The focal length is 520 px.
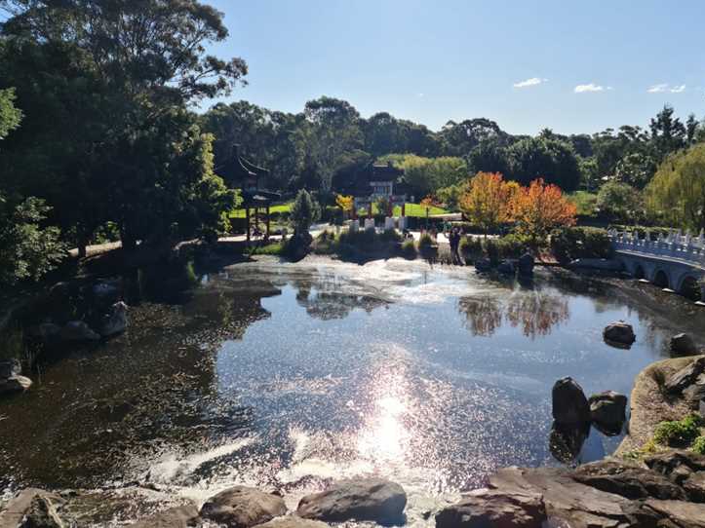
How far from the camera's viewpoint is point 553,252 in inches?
1779

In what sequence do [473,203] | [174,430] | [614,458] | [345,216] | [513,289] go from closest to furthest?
[614,458]
[174,430]
[513,289]
[473,203]
[345,216]

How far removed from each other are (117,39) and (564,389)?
38194 millimetres

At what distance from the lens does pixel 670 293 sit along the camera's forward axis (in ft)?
109

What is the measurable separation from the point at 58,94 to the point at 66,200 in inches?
209

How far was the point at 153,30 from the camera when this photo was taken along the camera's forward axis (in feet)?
130

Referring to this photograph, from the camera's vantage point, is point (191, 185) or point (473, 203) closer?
point (191, 185)

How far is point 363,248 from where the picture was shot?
48248 millimetres

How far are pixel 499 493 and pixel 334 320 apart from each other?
56.3 feet

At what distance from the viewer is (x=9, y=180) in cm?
1872

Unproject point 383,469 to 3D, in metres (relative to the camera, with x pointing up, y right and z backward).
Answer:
(-4.96, 0.75, -12.54)

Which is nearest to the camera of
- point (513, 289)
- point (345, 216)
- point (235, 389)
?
point (235, 389)

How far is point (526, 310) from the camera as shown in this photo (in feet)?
94.8

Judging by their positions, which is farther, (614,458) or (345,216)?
(345,216)

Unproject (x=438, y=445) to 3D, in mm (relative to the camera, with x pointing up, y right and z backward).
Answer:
(-4762, 2244, -13625)

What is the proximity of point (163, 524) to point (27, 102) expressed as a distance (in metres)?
20.6

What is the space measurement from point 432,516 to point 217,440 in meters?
6.12

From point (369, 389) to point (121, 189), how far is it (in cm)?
2104

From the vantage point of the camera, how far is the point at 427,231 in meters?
53.5

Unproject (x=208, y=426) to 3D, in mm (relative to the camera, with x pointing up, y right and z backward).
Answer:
(-4540, -4036, -14422)

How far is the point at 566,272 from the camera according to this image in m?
41.5

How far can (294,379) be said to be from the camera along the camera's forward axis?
18057mm
